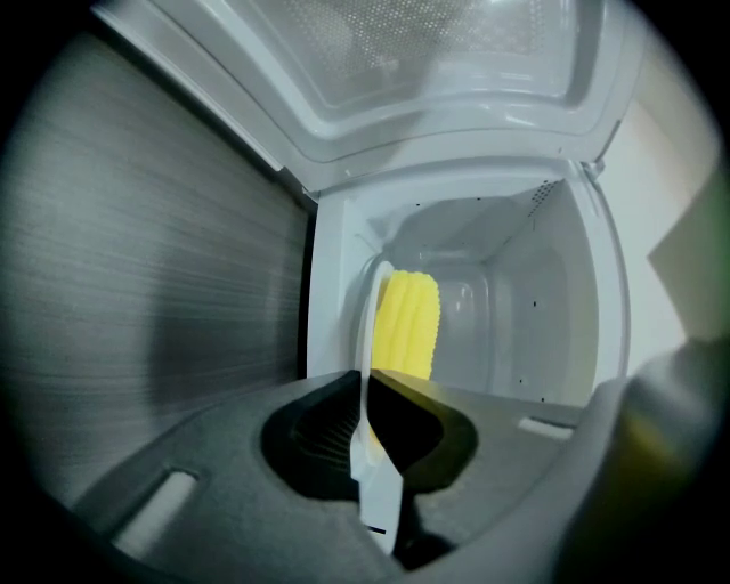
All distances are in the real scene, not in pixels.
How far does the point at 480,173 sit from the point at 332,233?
120 mm

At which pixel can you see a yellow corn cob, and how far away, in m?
[407,325], 0.121 m

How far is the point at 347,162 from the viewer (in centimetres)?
10.4

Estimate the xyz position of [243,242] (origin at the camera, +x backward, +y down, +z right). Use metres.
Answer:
(-0.087, -0.029, -0.072)

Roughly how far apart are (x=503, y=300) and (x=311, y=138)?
1.119 feet

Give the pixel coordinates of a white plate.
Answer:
(370,325)

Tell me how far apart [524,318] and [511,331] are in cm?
4.2

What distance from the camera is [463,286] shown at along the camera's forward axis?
325mm

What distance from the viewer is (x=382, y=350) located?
117 millimetres

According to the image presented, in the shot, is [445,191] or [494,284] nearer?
[445,191]

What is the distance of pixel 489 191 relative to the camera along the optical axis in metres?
0.109

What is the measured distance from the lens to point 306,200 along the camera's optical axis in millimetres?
137

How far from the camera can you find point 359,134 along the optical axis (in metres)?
0.084

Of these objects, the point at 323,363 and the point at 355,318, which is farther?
the point at 355,318

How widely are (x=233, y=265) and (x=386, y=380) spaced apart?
10.6 cm

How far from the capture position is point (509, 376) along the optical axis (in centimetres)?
21.6

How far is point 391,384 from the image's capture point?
8.2cm

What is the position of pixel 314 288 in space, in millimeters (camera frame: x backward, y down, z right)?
(-119, -2, -36)

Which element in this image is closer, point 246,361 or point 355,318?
point 246,361
